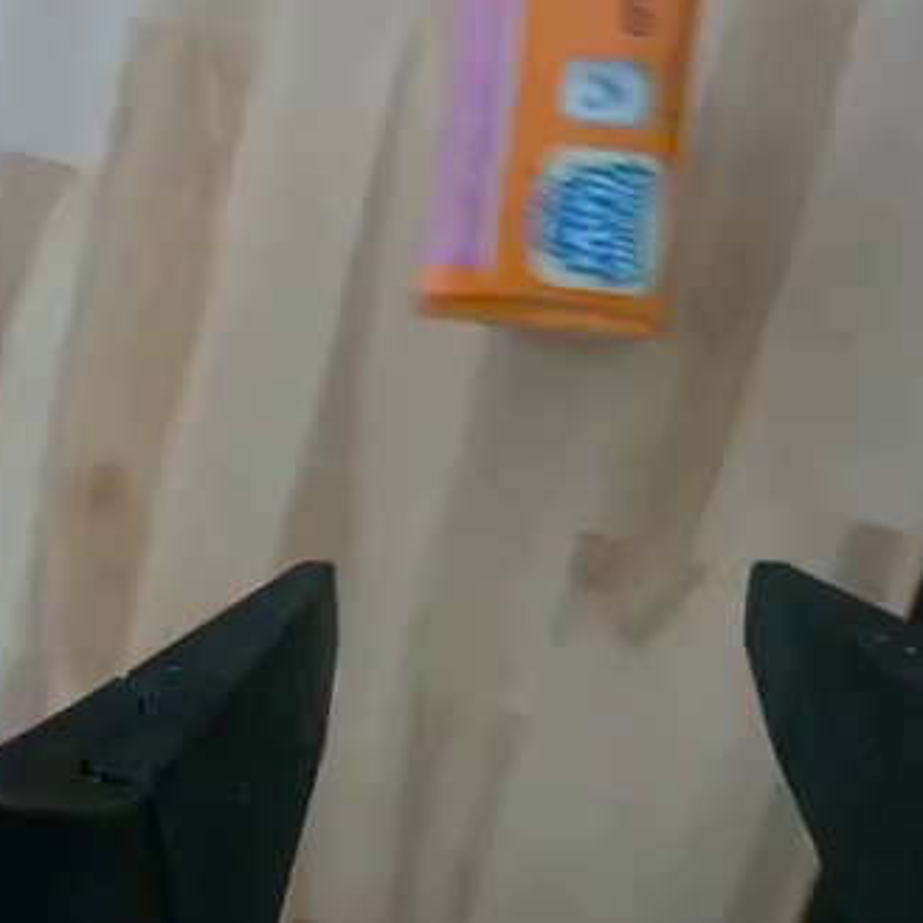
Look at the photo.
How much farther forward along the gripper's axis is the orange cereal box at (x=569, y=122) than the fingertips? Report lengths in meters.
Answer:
0.058 meters
